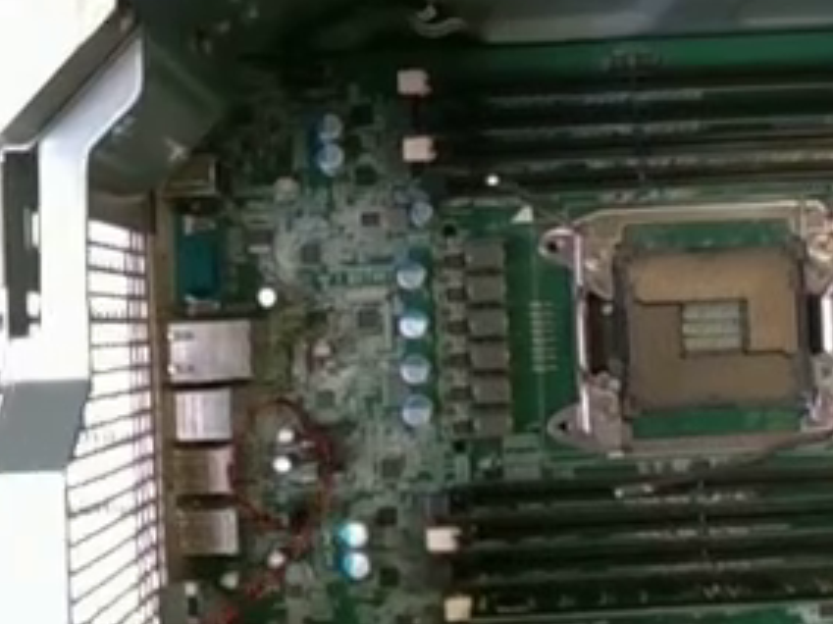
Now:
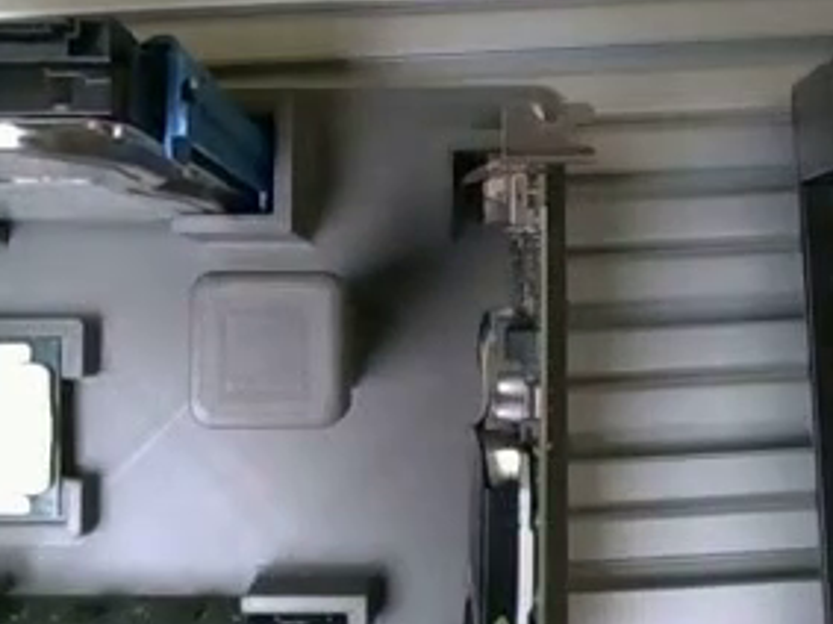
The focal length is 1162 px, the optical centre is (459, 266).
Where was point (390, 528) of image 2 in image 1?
out of view
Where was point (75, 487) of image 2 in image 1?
out of view
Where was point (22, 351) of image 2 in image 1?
out of view
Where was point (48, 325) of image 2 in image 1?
out of view
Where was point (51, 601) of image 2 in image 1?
out of view
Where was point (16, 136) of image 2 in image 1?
out of view
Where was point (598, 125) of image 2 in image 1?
out of view
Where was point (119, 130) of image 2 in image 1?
out of view
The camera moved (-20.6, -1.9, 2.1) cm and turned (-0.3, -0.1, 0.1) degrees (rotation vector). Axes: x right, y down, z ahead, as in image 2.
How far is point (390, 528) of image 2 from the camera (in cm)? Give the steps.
Match in image 1: out of view, so can't triangulate
Depth by eye ≈ 34.8 cm
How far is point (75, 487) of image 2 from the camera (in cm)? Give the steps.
Match in image 1: out of view, so can't triangulate
Depth by eye ≈ 33.7 cm
